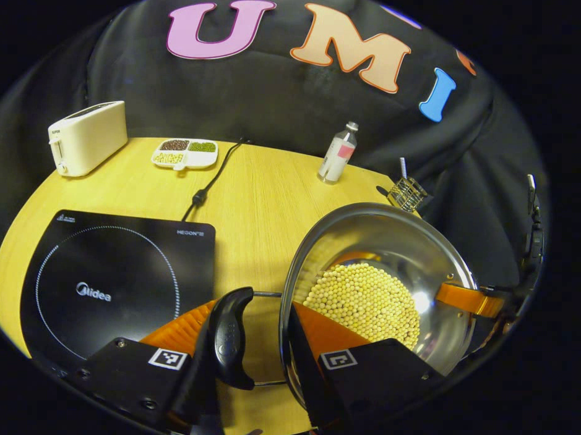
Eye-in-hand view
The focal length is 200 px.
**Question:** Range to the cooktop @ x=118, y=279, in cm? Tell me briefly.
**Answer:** Around 13.4 centimetres.

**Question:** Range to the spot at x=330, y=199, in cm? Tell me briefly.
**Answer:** Around 46.7 centimetres.

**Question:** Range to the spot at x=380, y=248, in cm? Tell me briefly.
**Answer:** Around 22.4 centimetres.

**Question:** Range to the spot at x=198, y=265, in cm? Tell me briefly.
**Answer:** Around 19.0 centimetres.

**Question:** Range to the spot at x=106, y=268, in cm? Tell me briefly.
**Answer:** Around 13.4 centimetres.

